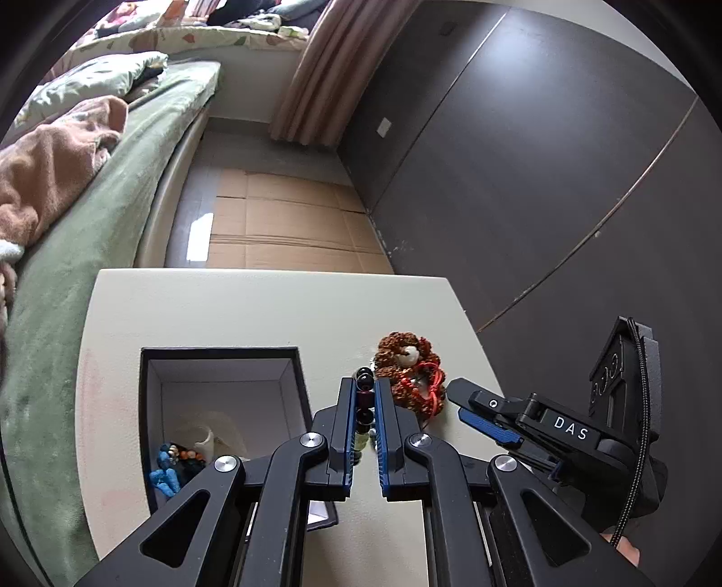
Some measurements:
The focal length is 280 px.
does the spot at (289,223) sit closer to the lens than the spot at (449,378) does no
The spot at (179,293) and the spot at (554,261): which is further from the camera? the spot at (554,261)
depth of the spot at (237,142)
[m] ~1.187 meters
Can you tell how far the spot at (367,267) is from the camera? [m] ~1.038 meters
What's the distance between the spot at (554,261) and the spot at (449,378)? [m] ~0.476 meters
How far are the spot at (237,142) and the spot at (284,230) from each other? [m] ~0.762 meters
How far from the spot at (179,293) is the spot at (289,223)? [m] ~0.862 meters
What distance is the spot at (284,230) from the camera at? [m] ~0.970 meters
